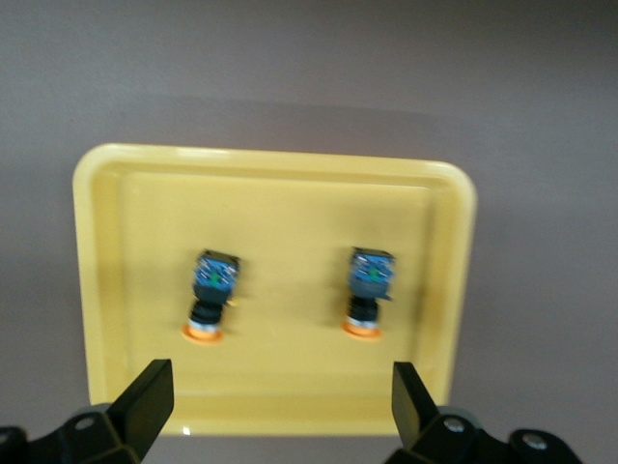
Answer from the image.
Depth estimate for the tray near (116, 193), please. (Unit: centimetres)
The depth is 32.4 cm.
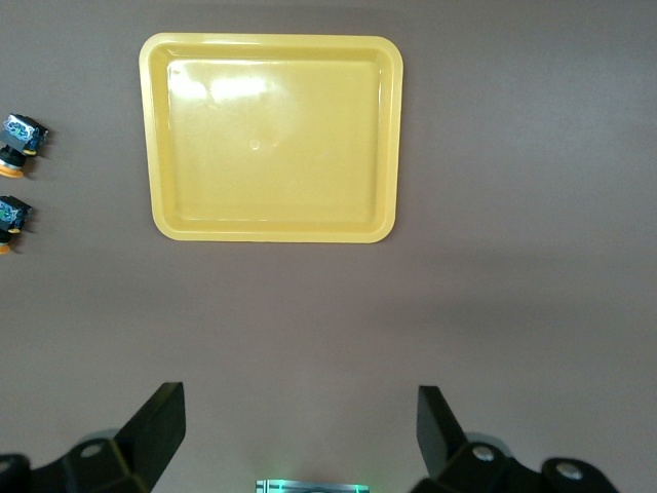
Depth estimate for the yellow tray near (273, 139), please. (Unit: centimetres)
The depth is 55.0 cm.
